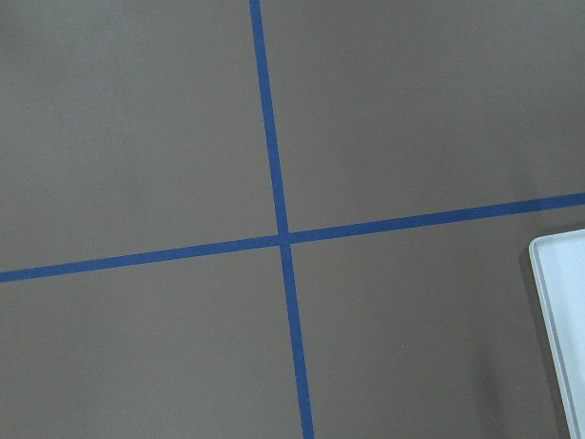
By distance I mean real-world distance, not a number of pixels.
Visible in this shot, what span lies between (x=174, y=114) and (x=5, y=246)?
216 millimetres

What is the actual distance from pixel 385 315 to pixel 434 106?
0.630 feet

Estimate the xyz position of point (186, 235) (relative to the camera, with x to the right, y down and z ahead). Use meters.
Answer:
(-0.100, 0.015, 0.418)

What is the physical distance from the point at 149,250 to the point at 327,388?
0.207 metres

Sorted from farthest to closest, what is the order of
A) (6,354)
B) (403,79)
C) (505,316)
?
(6,354)
(403,79)
(505,316)

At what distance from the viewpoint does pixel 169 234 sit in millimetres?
421

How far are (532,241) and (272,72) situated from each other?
27.6cm

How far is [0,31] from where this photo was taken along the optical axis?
1.538 ft

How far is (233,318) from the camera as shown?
0.405 metres

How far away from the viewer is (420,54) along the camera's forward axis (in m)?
0.405

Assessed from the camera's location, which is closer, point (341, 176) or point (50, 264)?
point (341, 176)

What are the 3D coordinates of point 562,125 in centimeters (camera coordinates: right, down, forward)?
(23.4, -8.2, 38.2)

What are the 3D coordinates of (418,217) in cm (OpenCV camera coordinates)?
(11.1, -0.2, 39.1)

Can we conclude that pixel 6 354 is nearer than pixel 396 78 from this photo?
No

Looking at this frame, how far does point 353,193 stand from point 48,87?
33.0 cm

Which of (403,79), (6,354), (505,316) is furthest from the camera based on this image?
(6,354)

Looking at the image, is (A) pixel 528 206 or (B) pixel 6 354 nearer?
(A) pixel 528 206

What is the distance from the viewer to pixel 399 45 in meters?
0.408

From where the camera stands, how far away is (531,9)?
395 millimetres

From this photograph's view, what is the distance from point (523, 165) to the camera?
38.3 cm

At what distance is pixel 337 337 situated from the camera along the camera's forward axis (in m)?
0.391

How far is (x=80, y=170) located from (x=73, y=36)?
141mm

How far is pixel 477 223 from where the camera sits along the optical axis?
1.259 ft
